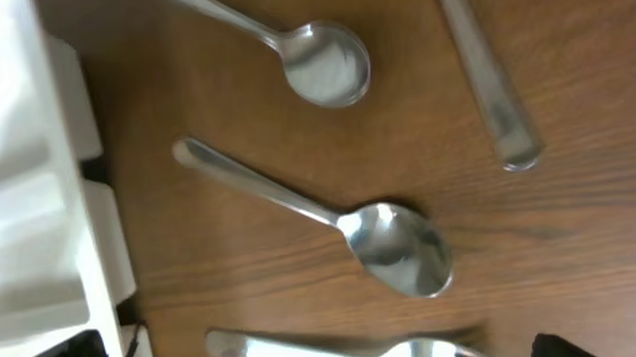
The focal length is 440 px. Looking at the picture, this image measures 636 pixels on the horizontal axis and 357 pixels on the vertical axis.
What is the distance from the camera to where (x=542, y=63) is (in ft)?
0.679

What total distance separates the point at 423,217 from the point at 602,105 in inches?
3.81

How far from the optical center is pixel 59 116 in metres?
0.264

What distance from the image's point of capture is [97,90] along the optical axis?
12.57 inches

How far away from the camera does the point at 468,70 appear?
22.0 centimetres

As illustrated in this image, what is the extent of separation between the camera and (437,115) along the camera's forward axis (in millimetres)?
227

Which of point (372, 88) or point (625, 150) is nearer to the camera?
point (625, 150)

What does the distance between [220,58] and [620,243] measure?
239 mm

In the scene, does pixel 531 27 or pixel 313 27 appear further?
pixel 313 27

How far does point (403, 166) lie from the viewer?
234mm

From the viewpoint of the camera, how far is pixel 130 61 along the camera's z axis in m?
0.306

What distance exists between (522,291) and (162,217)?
0.228 meters

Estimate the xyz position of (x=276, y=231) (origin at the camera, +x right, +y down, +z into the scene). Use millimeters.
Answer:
(-25, 32, 266)

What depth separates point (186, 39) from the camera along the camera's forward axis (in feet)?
0.941

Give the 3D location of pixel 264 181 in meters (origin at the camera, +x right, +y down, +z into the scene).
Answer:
(-0.033, 0.002, 0.268)

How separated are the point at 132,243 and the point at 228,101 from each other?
0.127 metres

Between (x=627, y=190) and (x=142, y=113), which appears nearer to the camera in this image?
(x=627, y=190)

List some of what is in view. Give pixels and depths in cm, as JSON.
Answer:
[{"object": "spoon", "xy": [336, 222], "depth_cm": 25.0}]
